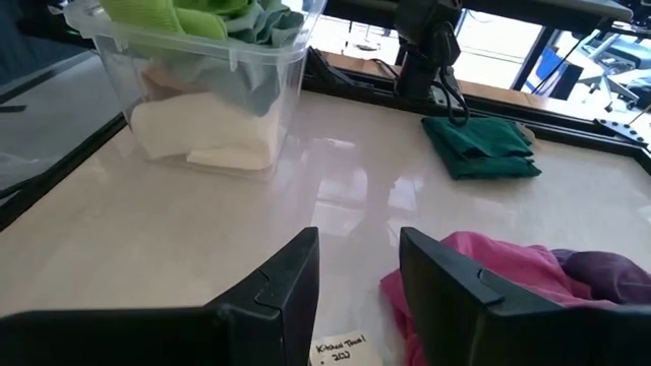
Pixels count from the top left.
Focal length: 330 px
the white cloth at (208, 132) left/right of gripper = left
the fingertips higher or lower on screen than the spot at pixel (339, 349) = higher
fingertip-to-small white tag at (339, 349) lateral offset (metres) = left by 0.005
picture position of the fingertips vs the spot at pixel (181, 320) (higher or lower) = higher
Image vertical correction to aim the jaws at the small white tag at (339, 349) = down
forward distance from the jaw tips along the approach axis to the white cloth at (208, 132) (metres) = 0.222
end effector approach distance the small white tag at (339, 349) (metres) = 0.083
